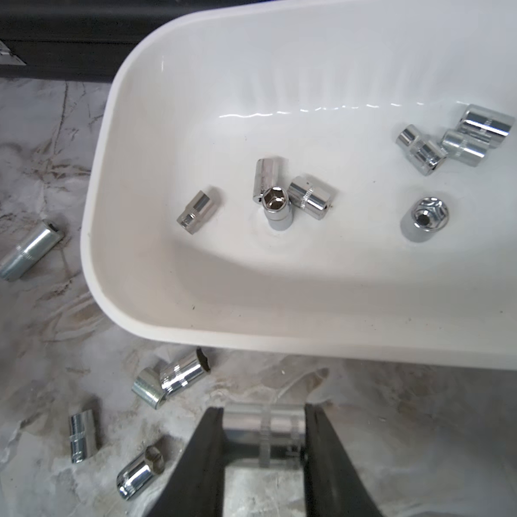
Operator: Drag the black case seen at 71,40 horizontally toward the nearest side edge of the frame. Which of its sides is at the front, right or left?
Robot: left
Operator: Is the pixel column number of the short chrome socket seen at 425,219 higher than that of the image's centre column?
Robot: yes
